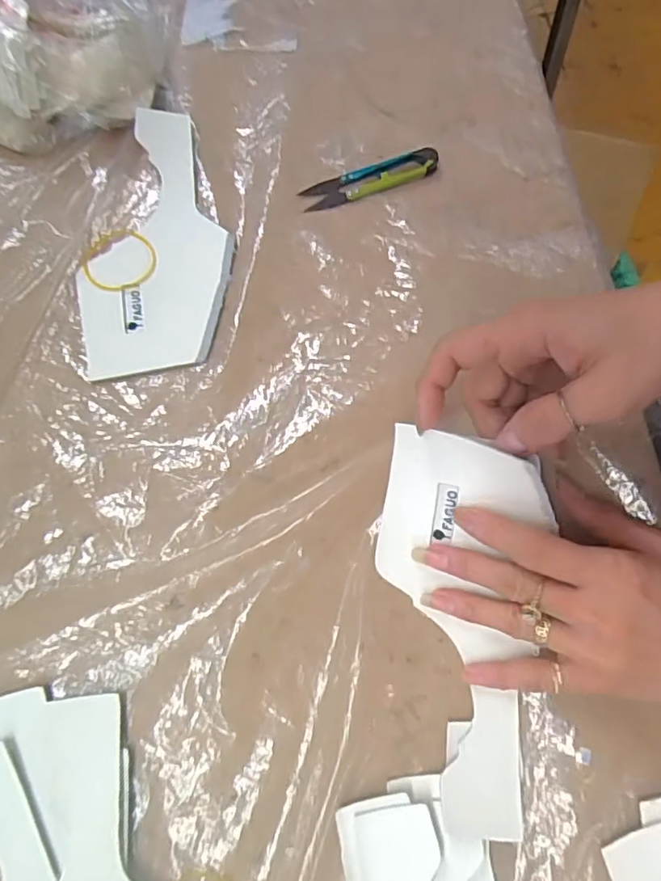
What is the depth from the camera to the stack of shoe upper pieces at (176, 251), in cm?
35.5
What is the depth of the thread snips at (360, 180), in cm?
37.8
